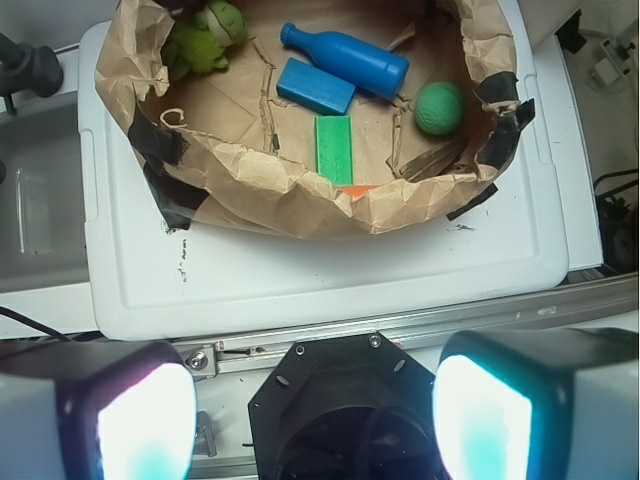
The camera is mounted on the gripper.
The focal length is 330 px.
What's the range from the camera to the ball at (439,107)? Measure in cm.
24.8 centimetres
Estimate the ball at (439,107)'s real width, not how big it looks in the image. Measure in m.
0.038 metres
